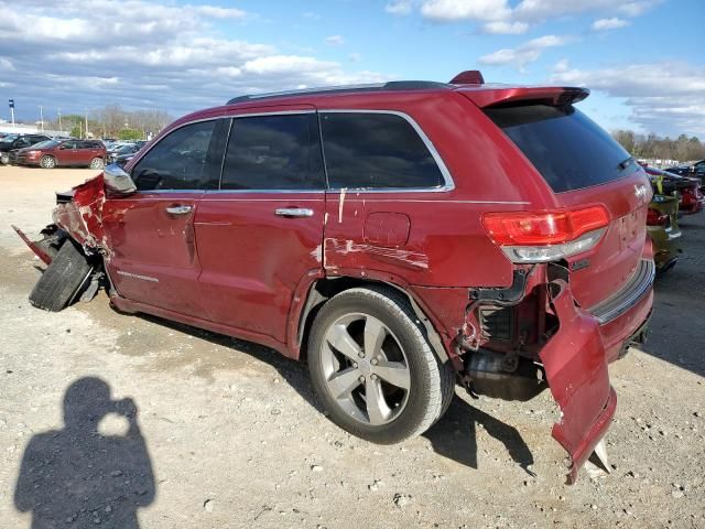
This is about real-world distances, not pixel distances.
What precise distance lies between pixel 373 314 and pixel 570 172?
4.05ft

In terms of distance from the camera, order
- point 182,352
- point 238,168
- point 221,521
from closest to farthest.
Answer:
point 221,521, point 238,168, point 182,352

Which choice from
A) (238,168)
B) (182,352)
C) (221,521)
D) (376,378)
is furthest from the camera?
(182,352)

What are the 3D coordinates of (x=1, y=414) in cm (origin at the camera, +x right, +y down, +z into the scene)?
(-210, 90, 360)

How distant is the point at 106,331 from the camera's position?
5.09m

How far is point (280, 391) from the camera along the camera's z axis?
4020 millimetres

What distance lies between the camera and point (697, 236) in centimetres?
1203

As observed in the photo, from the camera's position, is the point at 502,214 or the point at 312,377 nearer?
the point at 502,214

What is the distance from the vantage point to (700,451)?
3367 millimetres

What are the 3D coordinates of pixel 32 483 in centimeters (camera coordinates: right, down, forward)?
(-157, 107, 295)

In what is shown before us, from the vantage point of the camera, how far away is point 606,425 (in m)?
2.75

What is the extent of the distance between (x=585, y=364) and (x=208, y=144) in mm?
2810

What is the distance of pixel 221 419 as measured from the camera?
3.64 m

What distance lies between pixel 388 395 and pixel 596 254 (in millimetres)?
1366

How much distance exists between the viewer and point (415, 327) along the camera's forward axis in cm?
306

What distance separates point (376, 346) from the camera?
10.7 feet

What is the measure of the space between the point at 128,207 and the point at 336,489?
2804 millimetres

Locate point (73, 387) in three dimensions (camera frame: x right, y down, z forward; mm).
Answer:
(-1858, 817, 4004)

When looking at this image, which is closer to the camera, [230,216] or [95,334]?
[230,216]

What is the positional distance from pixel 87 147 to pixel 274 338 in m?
31.5

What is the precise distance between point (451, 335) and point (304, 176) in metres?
1.29

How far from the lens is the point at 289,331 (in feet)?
12.0

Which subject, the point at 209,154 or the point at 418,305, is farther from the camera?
the point at 209,154
